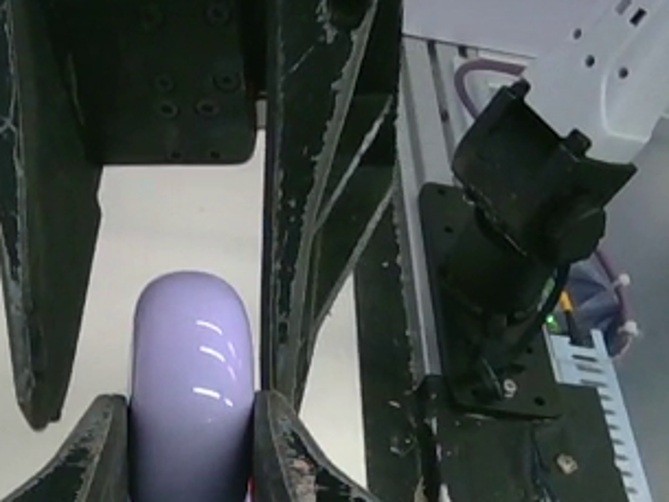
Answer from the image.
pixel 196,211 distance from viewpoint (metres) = 0.59
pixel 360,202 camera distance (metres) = 0.20
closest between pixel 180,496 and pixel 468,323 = pixel 180,496
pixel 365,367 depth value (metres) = 0.54
